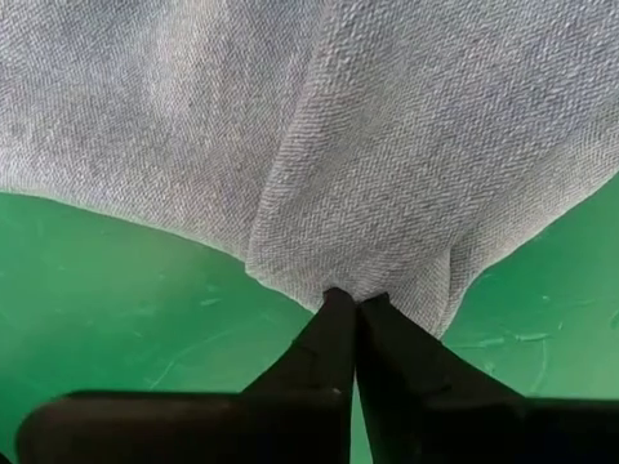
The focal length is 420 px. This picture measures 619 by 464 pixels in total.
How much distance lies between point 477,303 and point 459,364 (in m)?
0.066

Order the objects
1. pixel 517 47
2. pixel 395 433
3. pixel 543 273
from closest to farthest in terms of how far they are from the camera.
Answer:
pixel 395 433 → pixel 517 47 → pixel 543 273

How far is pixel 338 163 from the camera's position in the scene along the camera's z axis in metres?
0.103

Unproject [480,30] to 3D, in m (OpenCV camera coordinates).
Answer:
(0.039, -0.046, 0.095)

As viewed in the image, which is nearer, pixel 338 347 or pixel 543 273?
pixel 338 347

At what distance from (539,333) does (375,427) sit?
2.93 inches

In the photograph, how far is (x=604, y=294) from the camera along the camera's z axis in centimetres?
12.2

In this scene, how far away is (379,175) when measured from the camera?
102mm

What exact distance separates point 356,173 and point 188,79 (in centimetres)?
5.2

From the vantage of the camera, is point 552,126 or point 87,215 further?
point 87,215

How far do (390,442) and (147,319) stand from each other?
0.327 feet

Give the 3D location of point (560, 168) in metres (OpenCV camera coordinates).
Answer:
(0.061, -0.016, 0.103)

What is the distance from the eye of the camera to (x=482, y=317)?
0.419ft

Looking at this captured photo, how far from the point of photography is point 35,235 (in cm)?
14.2

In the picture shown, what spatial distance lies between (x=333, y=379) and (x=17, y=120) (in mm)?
118

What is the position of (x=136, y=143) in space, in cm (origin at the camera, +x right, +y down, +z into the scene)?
(-5.0, -2.5, 11.8)

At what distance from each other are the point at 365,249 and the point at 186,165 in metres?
0.056

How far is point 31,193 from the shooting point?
0.127 metres

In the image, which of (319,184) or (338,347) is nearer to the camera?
(338,347)

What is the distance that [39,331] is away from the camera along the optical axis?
14.7cm

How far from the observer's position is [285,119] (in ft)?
0.364

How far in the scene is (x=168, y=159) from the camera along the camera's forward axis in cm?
11.8

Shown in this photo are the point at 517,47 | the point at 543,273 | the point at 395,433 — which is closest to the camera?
the point at 395,433
